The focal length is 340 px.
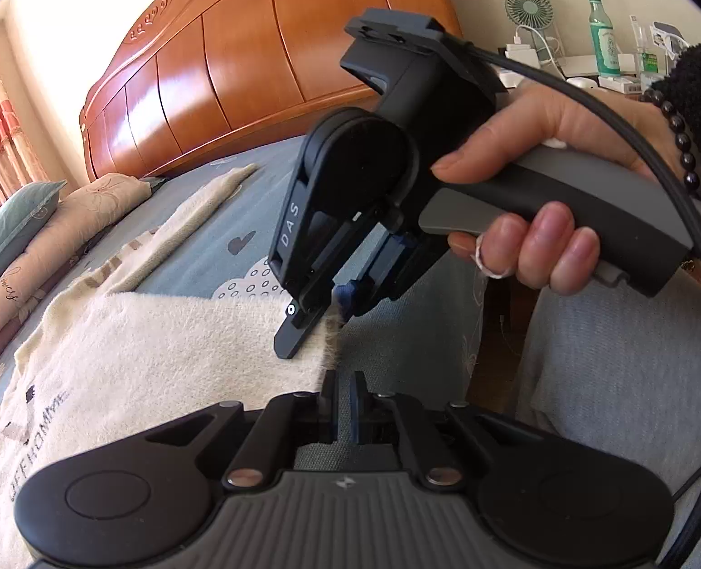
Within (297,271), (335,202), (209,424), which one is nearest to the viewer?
(209,424)

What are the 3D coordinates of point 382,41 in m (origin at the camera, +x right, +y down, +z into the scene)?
(0.017, -0.122, 0.137)

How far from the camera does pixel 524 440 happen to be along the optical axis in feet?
0.239

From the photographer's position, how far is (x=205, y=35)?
67.4 cm

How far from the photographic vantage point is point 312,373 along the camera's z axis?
187 millimetres

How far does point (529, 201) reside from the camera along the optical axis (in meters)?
0.123

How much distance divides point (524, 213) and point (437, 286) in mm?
131

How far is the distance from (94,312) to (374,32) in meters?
0.452

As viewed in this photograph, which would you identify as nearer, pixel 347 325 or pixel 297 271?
pixel 297 271

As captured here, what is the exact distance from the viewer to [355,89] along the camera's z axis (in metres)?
0.620

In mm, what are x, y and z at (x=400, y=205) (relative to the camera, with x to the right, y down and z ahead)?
(23, -36, 152)

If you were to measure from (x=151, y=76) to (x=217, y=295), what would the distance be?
3.419ft

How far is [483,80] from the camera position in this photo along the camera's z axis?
0.390 ft

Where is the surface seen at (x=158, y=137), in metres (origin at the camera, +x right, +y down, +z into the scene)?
(-0.657, -0.514, 0.947)

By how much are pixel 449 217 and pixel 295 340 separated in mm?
108

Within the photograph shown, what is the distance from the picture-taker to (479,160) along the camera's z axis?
121 millimetres

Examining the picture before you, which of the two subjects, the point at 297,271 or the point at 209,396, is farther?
the point at 209,396

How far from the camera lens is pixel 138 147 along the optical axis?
3.355 ft

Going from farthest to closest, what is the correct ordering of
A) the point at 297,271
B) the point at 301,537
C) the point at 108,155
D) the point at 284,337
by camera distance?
the point at 108,155, the point at 284,337, the point at 297,271, the point at 301,537

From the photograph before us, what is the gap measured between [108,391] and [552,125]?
0.354 meters

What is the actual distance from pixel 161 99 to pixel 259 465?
118.5 cm

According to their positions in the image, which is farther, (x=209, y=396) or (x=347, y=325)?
(x=347, y=325)

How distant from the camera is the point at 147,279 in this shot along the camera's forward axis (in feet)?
1.315
